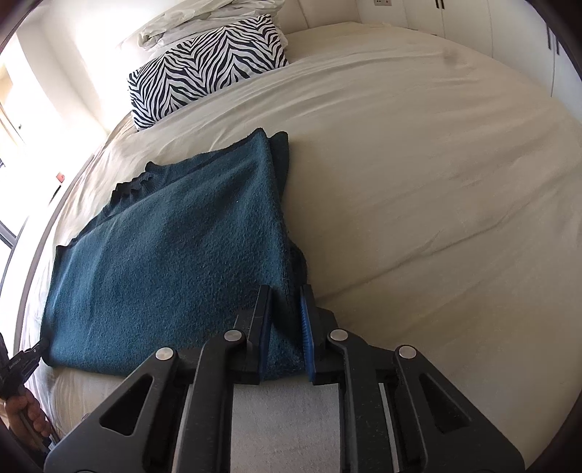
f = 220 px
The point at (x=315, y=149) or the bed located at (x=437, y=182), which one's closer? bed located at (x=437, y=182)
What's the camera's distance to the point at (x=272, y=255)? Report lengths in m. 0.161
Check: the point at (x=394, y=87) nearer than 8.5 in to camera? No.
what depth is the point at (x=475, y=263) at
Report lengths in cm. 12.4
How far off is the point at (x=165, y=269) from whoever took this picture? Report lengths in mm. 195
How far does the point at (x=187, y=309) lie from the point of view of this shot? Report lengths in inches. 6.6
